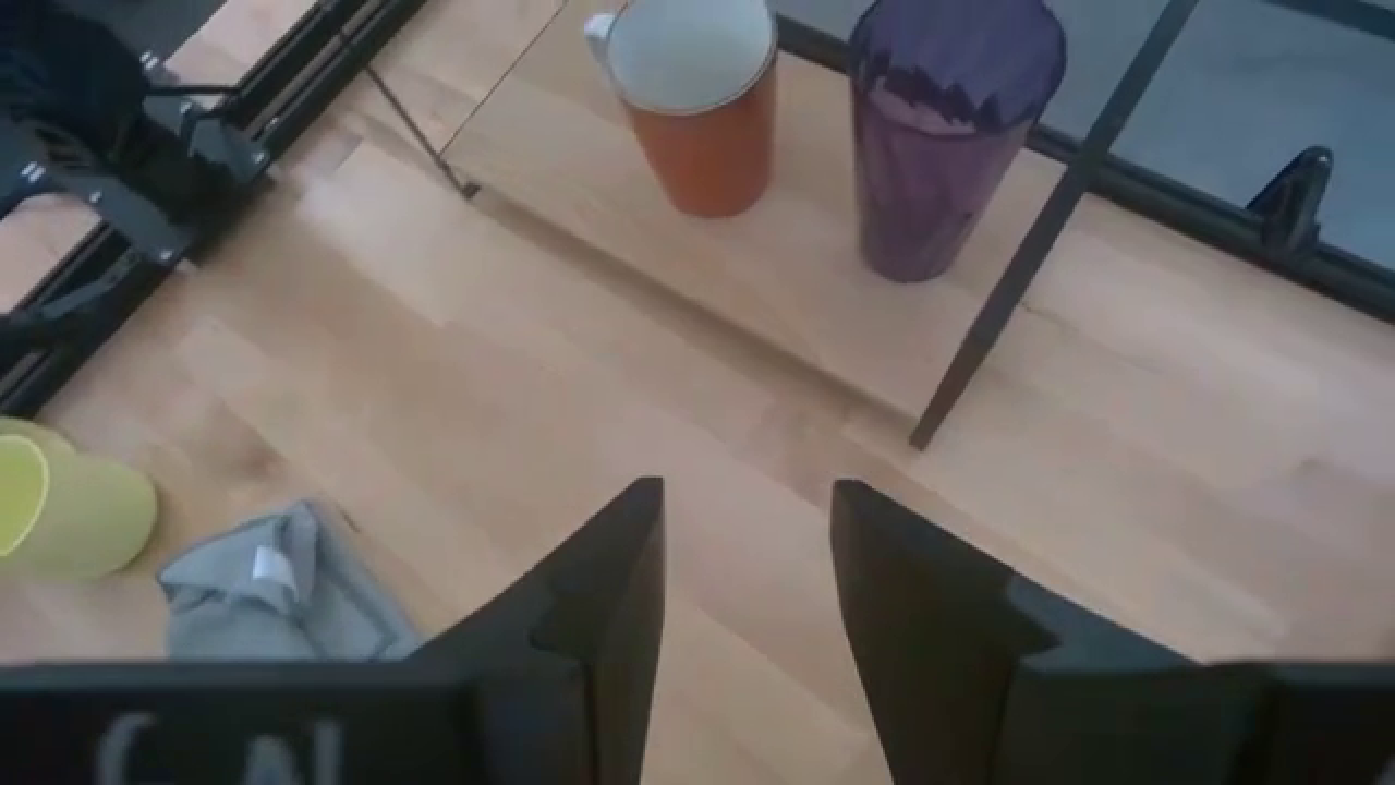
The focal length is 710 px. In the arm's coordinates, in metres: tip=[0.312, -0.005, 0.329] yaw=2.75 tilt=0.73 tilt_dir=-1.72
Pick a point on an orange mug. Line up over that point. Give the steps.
Orange mug: pixel (685, 51)
Going straight down, the gripper lands at: (829, 610)
Error right in the picture ≈ -0.052 m
Error up in the picture ≈ 0.275 m
Picture right, in the arm's axes = (cos(yaw), sin(yaw)) = (cos(2.75), sin(2.75)) = (-0.924, 0.382)
Picture up, in the arm's axes = (-sin(yaw), cos(yaw)) = (-0.382, -0.924)
Move = error right * picture right + error up * picture up = -0.052 * (-0.924, 0.382) + 0.275 * (-0.382, -0.924) = (-0.057, -0.274) m
Target = tip + move = (0.312, -0.005) + (-0.057, -0.274) = (0.255, -0.279) m
Length of the move = sqrt((-0.057)^2 + (-0.274)^2) = 0.280 m
Already lined up (within 0.02 m)? 0.280 >= 0.02, so no
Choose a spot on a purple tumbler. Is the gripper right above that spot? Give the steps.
Purple tumbler: pixel (955, 62)
Going straight down, the gripper lands at: (829, 610)
Error right in the picture ≈ 0.078 m
Error up in the picture ≈ 0.229 m
Picture right, in the arm's axes = (cos(yaw), sin(yaw)) = (cos(2.75), sin(2.75)) = (-0.924, 0.382)
Picture up, in the arm's axes = (-sin(yaw), cos(yaw)) = (-0.382, -0.924)
Move = error right * picture right + error up * picture up = 0.078 * (-0.924, 0.382) + 0.229 * (-0.382, -0.924) = (-0.160, -0.182) m
Target = tip + move = (0.312, -0.005) + (-0.160, -0.182) = (0.152, -0.187) m
Length of the move = sqrt((-0.160)^2 + (-0.182)^2) = 0.242 m
Lined up (within 0.02 m)? 0.242 >= 0.02, so no
